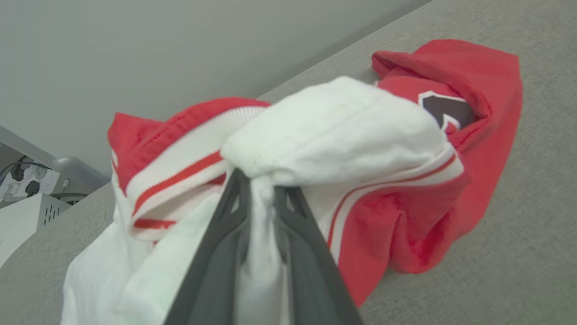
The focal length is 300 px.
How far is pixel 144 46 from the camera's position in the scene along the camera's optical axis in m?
0.413

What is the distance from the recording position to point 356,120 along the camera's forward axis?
10.3 centimetres

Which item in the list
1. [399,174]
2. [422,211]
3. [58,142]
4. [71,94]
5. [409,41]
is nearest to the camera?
[399,174]

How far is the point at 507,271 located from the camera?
19.8 centimetres

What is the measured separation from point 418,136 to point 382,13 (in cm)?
56.3

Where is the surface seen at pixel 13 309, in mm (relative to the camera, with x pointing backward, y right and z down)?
(-255, -271, 147)

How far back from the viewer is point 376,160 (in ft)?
0.346

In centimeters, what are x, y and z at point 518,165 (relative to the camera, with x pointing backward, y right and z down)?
(-22.8, 16.3, 0.2)

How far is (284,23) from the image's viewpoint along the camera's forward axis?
499 mm

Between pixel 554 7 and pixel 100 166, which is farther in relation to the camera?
pixel 100 166

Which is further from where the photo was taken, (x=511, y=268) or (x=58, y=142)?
(x=58, y=142)

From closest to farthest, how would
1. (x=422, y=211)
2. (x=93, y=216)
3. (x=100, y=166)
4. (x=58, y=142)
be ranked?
1. (x=422, y=211)
2. (x=93, y=216)
3. (x=58, y=142)
4. (x=100, y=166)

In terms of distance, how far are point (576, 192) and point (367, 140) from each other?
0.655ft

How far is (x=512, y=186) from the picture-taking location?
0.221m

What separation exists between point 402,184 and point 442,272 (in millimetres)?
113

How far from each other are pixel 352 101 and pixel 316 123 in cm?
1.6

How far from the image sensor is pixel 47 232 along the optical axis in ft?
0.996

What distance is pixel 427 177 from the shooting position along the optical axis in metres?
0.120

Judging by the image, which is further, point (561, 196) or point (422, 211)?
point (561, 196)

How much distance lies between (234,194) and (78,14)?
0.406 meters

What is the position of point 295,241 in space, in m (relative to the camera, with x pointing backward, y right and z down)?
(-0.075, 0.001, 0.020)

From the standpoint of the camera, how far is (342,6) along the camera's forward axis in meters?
0.526

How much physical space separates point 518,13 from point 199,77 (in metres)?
0.428
